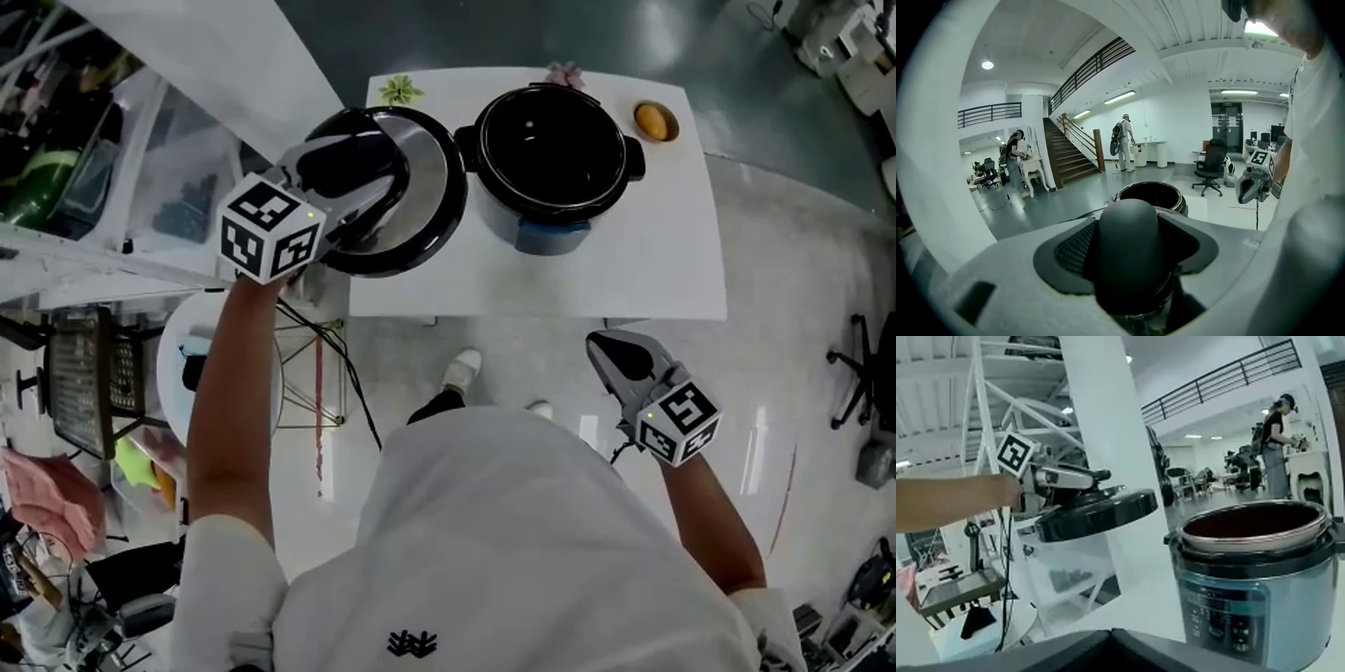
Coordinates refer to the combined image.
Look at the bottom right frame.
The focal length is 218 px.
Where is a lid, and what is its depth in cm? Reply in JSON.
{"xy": [1083, 512], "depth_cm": 32.6}
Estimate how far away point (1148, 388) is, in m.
6.756
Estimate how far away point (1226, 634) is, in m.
0.228
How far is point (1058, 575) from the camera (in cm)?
112.6
